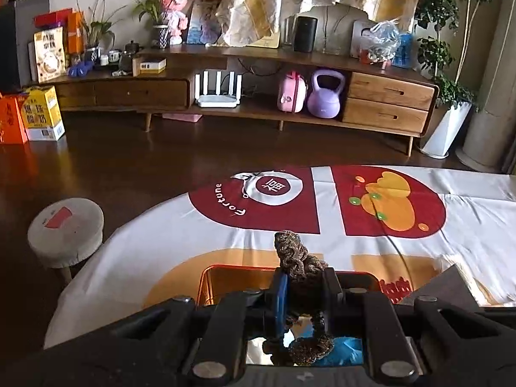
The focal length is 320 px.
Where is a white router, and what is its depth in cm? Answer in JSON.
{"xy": [229, 100], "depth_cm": 171.3}
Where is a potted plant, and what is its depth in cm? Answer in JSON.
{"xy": [98, 28], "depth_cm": 150.7}
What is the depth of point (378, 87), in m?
1.611
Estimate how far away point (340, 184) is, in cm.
58.1
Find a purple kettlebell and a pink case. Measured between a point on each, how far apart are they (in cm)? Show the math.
Purple kettlebell: pixel (324, 102), depth ≈ 165.5 cm
Pink case: pixel (293, 86), depth ≈ 161.0 cm
Offset across the image ≈ 17.9 cm
Depth offset = 165.5 − 161.0 = 4.5 cm
Total distance = √(offset across the image² + depth offset²) = √(17.9² + 4.5²) = 18.5 cm
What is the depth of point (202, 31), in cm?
161.5
